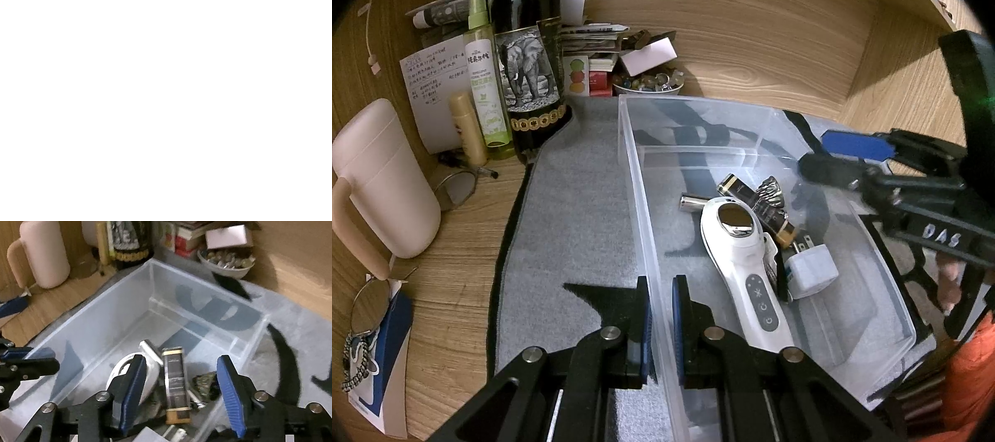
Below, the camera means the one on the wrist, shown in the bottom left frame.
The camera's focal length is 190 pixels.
Input: distance camera the black-and-gold lighter @ (175, 384)
Answer in a sentence.
Output: I'd estimate 17.6 centimetres.
Input: The black-and-gold lighter @ (175, 384) — how wide is it in reality? Tell me briefly.
Output: Best guess: 2.1 centimetres.
Input: Find the distance between the dark patterned clip @ (205, 384) and the camera. Tell me briefly.
Output: Close to 17.8 centimetres.
Input: Between the dark patterned clip @ (205, 384) and the black-and-gold lighter @ (175, 384), how far is it? Tell me briefly.
Output: Around 3.0 centimetres.
